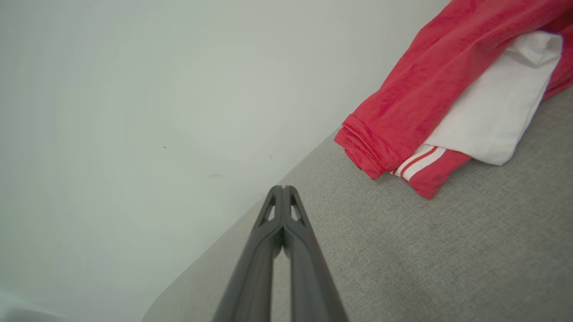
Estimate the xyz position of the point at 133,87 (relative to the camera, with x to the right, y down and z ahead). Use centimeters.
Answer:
(-28.2, -13.5, 40.4)

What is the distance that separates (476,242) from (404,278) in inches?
2.20

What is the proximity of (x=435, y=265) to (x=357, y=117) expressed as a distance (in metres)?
0.151

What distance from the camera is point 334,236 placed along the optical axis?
242 millimetres

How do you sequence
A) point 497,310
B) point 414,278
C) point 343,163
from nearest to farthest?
point 497,310 → point 414,278 → point 343,163

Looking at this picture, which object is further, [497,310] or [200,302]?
[200,302]

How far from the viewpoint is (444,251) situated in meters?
0.159

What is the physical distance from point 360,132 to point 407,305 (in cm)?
15.0

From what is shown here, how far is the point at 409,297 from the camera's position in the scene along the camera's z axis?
6.12 inches

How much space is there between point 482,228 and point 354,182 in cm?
13.9

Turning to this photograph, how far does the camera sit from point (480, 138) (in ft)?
0.516

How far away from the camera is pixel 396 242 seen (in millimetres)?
189

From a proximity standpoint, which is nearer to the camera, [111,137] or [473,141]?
[473,141]

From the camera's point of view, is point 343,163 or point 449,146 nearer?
point 449,146

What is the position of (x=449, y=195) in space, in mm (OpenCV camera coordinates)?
(138, 30, 182)

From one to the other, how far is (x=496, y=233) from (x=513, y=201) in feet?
0.089

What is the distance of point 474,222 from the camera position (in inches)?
6.16

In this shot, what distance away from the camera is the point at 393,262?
0.179 metres

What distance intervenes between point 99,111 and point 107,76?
0.226ft

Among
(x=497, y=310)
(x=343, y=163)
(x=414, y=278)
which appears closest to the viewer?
(x=497, y=310)

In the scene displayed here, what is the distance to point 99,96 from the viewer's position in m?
0.401

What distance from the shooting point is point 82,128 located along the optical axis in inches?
16.34

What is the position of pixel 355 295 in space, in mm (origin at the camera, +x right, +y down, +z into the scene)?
(60, 115, 185)
